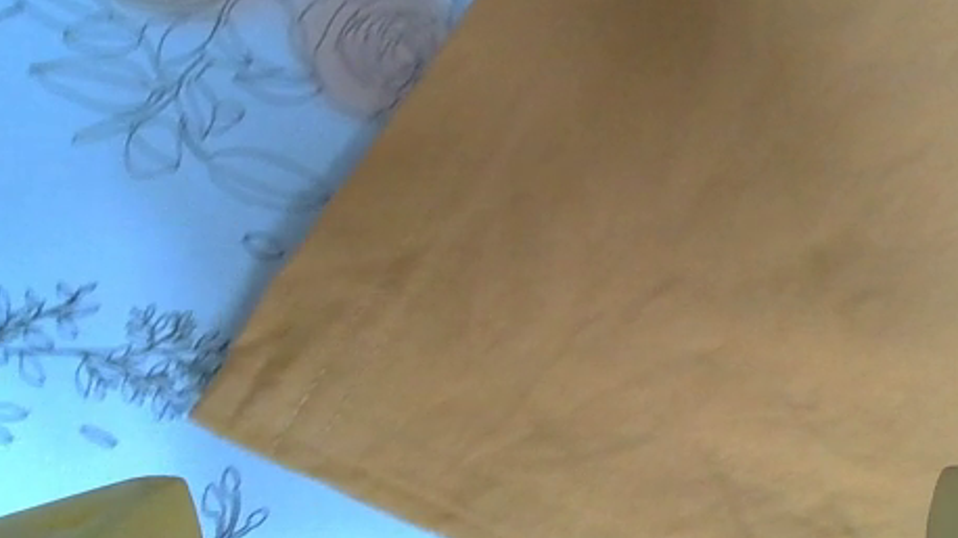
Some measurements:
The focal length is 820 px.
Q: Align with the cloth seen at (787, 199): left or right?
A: Right.
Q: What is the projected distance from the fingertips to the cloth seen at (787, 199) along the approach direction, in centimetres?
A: 8.2 cm or so.
